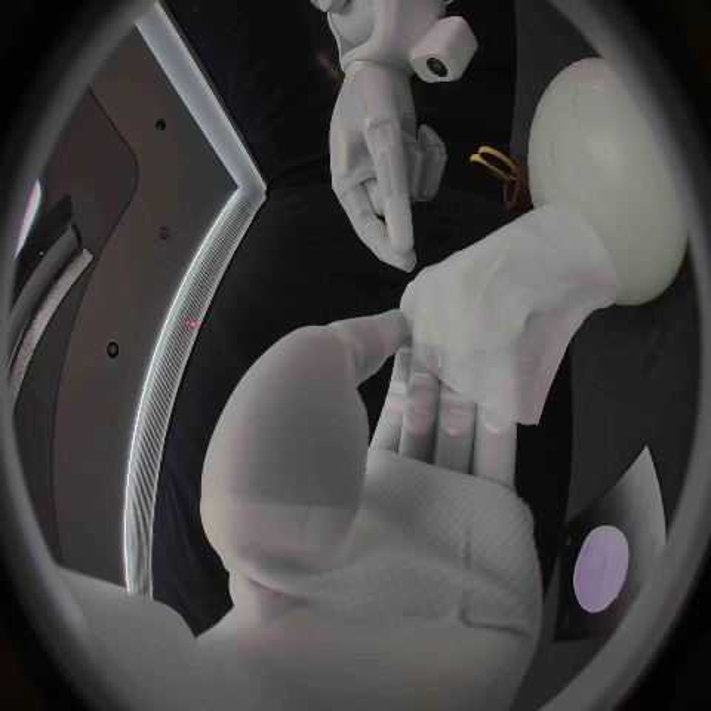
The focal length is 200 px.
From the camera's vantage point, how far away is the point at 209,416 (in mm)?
871

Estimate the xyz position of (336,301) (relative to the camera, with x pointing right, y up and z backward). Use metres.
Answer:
(-0.085, 0.180, -0.799)

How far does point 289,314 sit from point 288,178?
92.3cm

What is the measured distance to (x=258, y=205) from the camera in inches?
47.82

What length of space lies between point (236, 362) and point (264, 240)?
2.038 ft

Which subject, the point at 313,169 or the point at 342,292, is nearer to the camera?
the point at 342,292

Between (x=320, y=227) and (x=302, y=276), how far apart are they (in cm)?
24.5

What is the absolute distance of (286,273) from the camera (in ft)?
3.072

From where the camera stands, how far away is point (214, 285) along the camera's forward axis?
1.088 m

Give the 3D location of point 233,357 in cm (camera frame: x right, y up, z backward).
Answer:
(-63.4, -0.2, -91.1)

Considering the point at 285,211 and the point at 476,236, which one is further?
the point at 285,211

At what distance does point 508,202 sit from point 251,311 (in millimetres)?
1078

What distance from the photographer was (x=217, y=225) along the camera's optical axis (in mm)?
1004

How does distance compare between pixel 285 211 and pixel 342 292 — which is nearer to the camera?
pixel 342 292

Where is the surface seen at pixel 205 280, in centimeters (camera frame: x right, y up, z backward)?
(-96.9, 38.8, -102.8)

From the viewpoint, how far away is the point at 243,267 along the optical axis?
3.549 feet

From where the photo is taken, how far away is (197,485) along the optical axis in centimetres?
78.5

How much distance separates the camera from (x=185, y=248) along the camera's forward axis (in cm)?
87.6

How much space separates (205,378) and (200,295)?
0.435 meters

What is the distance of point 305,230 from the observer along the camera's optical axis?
3.206 ft

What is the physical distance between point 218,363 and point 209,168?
1001 mm
